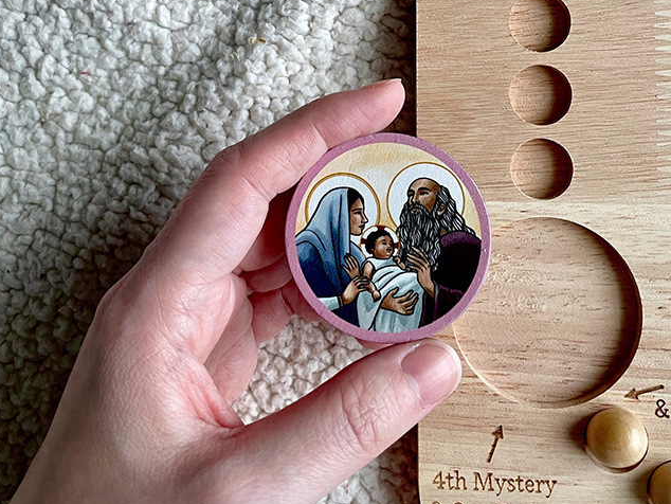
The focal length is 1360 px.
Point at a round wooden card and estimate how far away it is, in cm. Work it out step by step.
Position in the image: (388, 239)
Edges: (346, 144), (429, 335)
Span in the image = √((429 − 346)² + (335 − 144)²) = 208 px
Actual span ≈ 5.4 cm
Distance = focal length × actual span / span in the image = 1360 × 5.4 / 208 = 35.3 cm
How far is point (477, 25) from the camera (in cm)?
37.8
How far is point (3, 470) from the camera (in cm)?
38.0
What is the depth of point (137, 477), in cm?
31.3
